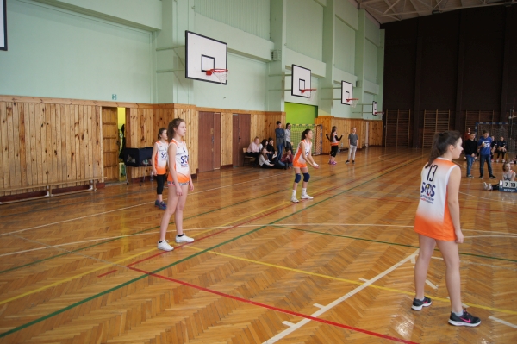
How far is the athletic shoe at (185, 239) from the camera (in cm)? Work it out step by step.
Opposite edges: (175, 238), (193, 238)
True span across the view ≈ 25.7 cm
Apparent span = 193 − 175 = 18 px
Focal length ≈ 390 px
Distance from the camera = focal length × true span / apparent span = 390 × 25.7 / 18 = 556.8 cm
